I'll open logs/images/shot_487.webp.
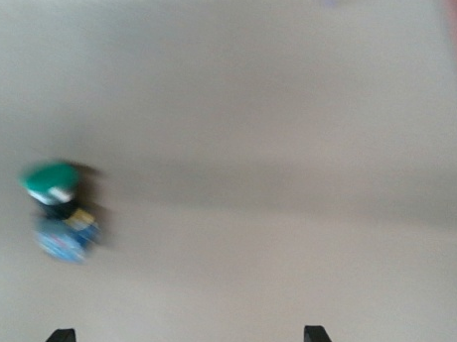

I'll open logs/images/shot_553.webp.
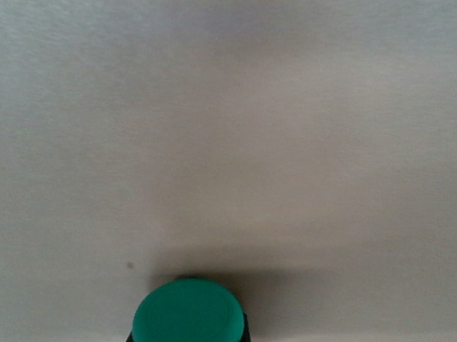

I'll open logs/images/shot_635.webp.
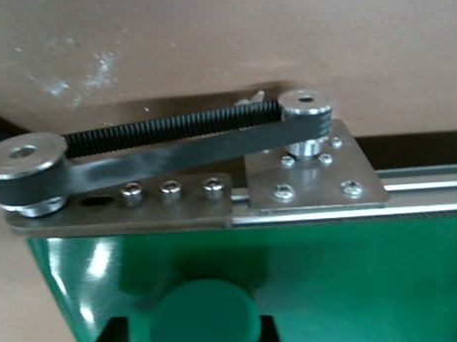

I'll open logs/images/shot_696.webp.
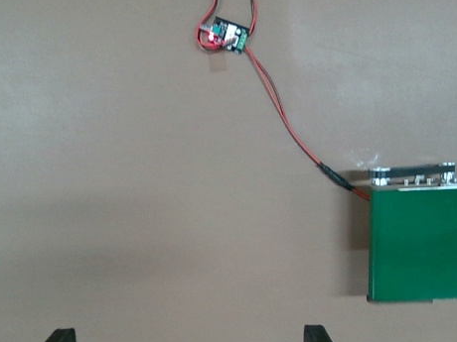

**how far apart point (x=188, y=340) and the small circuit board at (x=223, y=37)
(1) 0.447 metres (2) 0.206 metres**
(1)

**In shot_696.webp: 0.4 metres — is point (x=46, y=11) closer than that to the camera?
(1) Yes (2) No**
(2)

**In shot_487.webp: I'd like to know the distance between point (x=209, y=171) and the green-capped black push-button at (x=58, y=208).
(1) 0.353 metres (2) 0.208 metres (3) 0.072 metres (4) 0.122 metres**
(4)

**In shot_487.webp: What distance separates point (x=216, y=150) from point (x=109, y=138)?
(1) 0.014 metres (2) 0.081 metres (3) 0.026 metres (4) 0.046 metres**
(2)

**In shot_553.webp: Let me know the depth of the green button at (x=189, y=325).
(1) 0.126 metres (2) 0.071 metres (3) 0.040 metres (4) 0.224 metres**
(1)

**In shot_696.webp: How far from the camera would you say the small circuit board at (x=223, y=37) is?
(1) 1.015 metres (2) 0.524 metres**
(2)

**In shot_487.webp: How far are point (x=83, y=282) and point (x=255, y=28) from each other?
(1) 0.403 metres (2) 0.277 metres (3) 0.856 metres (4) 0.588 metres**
(2)

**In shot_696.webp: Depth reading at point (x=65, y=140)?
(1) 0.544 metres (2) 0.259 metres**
(1)

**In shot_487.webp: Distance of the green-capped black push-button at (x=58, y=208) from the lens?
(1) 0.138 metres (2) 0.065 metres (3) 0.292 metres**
(3)

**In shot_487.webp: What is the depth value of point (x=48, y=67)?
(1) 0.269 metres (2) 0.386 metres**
(1)

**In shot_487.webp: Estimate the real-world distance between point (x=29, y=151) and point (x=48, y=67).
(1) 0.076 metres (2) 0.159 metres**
(1)

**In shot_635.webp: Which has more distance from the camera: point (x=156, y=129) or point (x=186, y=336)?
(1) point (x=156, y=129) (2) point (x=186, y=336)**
(1)

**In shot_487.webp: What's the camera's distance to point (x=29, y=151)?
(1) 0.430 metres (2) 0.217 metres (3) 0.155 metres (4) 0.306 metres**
(4)

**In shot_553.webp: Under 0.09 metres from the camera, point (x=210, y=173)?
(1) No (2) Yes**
(1)

